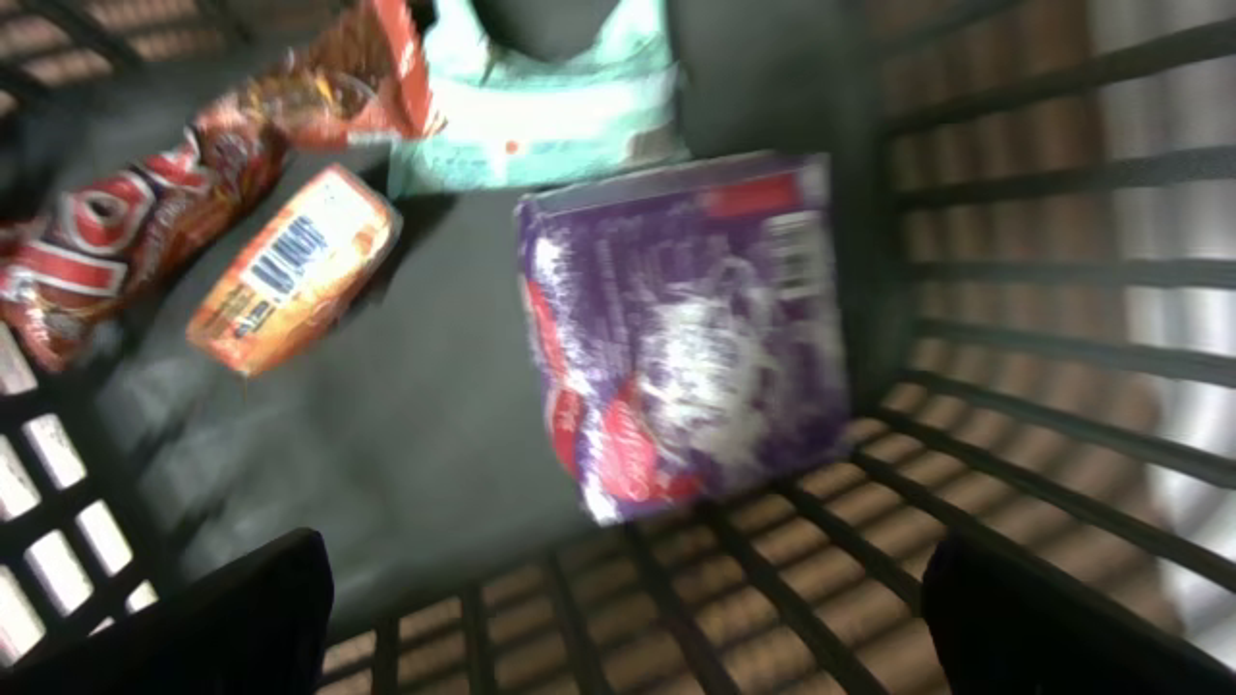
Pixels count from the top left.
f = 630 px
### Pulling a string tight with the red wrapper as the anchor and the purple pack as the far end, which way does it stretch in the image, right or left?
A. left B. right
B

### In an upside-down mirrored copy of this picture, flipped only top to bottom, which half holds the red wrapper: left or right?
A. left B. right
A

### After turning the picture upside down, would the purple pack end up nearer the top edge than the red wrapper?
A. yes B. no
A

### Listing the orange packet seen at (292,271) and the purple pack by position from left to right, someone accidentally reversed the order. Which ended up first, the orange packet seen at (292,271) or the purple pack?
A. the purple pack B. the orange packet
A

### If the wrist rolled 180 degrees so the camera is upside down, would the orange packet seen at (292,271) show up to the right or left of the mint-green packet seen at (551,107)?
A. right B. left
A

